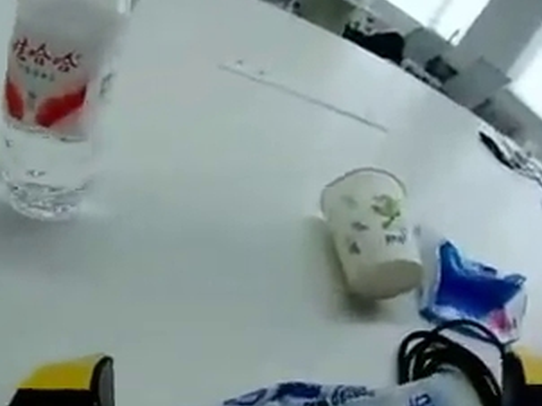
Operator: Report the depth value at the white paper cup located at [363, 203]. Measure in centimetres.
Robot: 27.0 cm
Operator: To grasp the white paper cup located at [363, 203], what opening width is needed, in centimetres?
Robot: 5.7 cm
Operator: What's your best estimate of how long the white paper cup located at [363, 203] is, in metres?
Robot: 0.097 m
